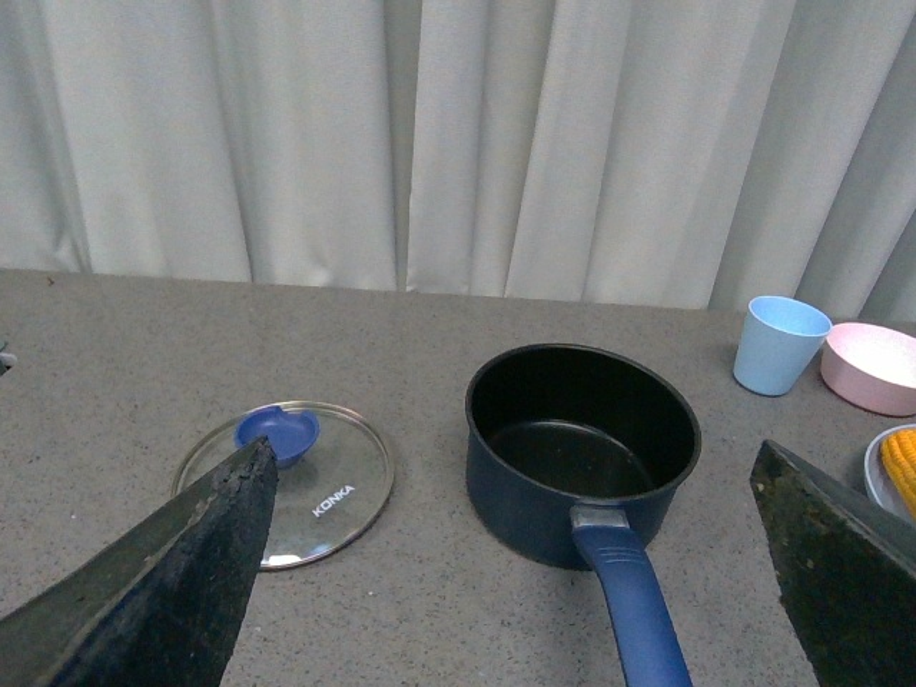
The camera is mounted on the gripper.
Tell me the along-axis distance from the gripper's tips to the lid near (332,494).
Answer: 25.3 centimetres.
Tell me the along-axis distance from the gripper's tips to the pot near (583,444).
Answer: 31.8 centimetres.
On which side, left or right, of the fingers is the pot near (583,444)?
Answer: Right.
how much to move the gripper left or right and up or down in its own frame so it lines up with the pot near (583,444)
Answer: 10.1 centimetres right and 25.6 centimetres down.
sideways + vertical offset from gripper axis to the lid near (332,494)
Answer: 10.8 centimetres left and 25.3 centimetres down.
